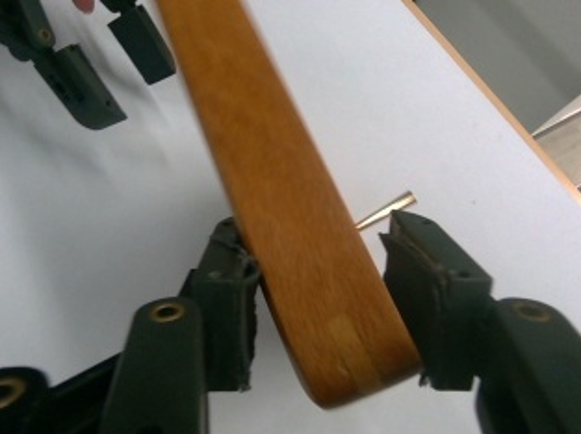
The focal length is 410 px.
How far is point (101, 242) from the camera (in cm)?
20.4
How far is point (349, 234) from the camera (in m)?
0.086
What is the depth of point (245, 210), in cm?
8.9
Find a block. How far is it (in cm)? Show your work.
Pixel: (277, 186)
Edges: (234, 210), (325, 169)
Span in pixels = √((325 − 234)² + (210 − 169)²) = 100 px
Actual span ≈ 2.3 cm
Distance = focal length × actual span / span in pixels = 410 × 2.3 / 100 = 9.4 cm
